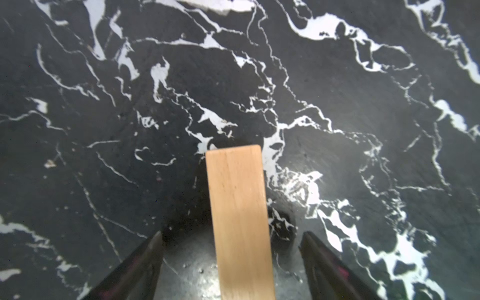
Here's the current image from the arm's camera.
> what's the side-to-side gap from the fingers to the tan block at [239, 208]
Use centimetres. Answer in a sentence.
I need to move sideways to line up with the tan block at [239, 208], and the move is 0.2 cm right.
> Which vertical way does the arm shift, in its camera's picture, to aim straight at the tan block at [239, 208]? Answer in a sentence.
For the jaws to point directly at the tan block at [239, 208], the camera frame direction is up.
